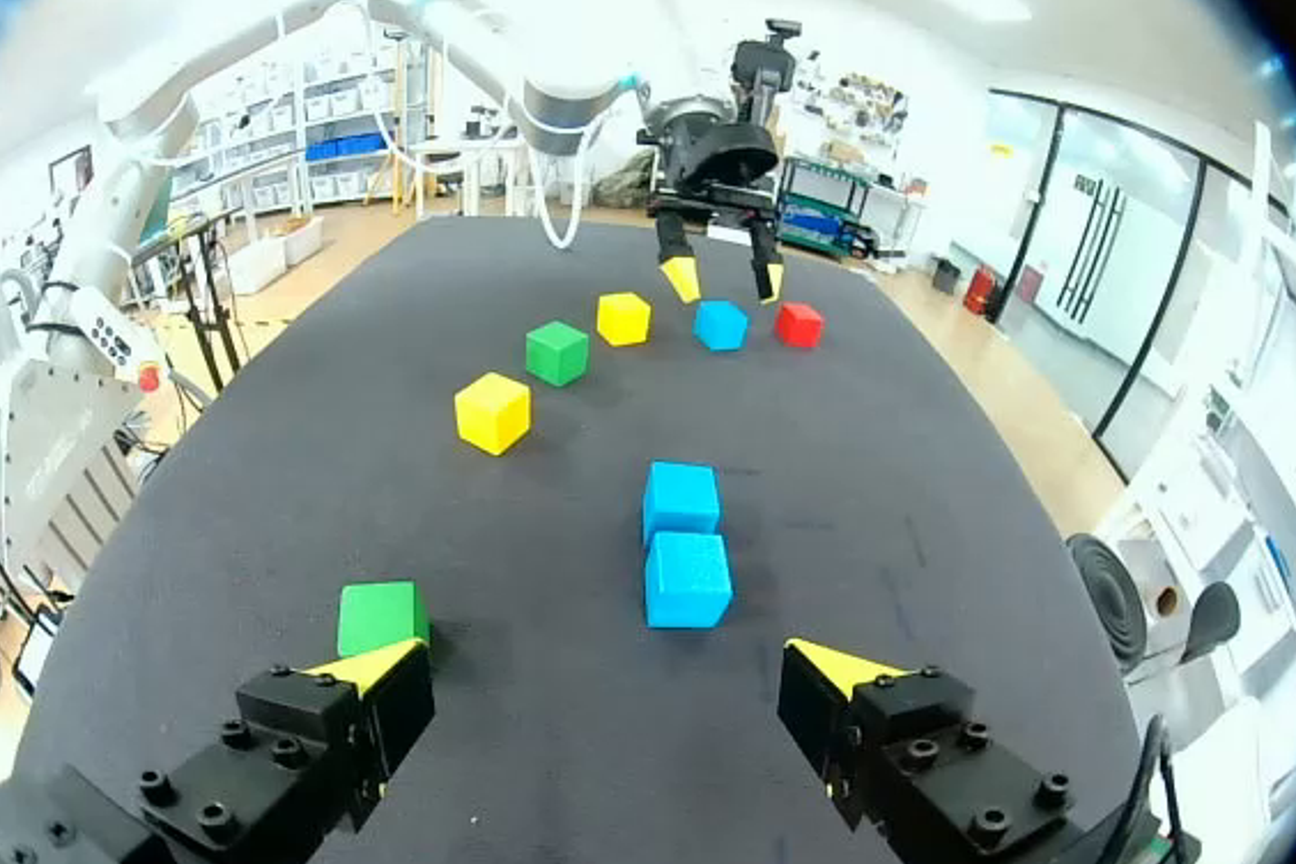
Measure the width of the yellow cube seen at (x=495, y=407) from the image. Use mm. 41 millimetres
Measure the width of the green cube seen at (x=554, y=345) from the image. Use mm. 40 millimetres
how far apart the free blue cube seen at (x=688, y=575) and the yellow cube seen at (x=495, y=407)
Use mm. 133 millimetres
